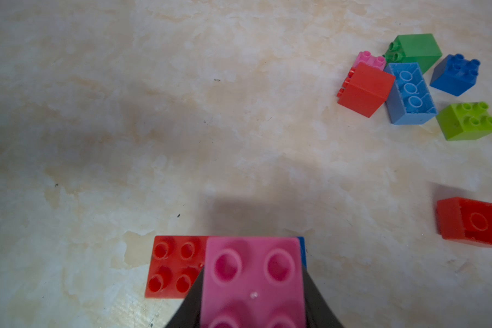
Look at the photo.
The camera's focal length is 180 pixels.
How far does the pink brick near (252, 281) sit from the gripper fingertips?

About 4 centimeters.

